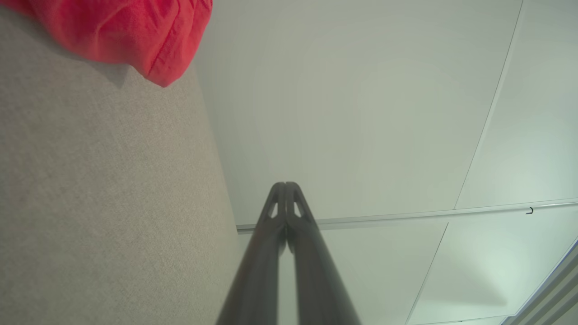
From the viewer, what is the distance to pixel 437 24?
0.43 meters

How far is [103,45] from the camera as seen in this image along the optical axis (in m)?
0.14

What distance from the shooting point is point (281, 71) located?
20.65 inches

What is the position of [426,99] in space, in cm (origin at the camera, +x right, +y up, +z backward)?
(32.5, 13.1, -50.9)

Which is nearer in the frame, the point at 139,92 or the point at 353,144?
the point at 139,92

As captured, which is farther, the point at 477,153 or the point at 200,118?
the point at 477,153

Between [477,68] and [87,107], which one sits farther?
[477,68]

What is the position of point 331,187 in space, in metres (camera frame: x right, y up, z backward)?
(0.132, -0.092, -0.653)

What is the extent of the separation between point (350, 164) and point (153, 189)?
494 mm

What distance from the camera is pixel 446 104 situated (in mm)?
514

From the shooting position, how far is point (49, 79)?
13.2cm

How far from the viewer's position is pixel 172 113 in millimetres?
279

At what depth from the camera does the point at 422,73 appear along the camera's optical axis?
0.48m

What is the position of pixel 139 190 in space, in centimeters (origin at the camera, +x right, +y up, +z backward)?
(-14.0, -3.3, -20.8)

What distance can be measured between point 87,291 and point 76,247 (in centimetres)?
3.6

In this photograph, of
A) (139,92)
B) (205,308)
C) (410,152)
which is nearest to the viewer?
(139,92)

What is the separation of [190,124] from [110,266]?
20.8cm

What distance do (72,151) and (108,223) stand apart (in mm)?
63

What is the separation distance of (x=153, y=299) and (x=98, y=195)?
0.13 metres

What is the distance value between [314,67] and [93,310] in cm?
51.7

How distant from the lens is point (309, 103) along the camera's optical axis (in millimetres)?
546

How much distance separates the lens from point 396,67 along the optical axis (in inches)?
18.82

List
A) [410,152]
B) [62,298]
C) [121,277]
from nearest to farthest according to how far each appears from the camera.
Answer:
[62,298], [121,277], [410,152]
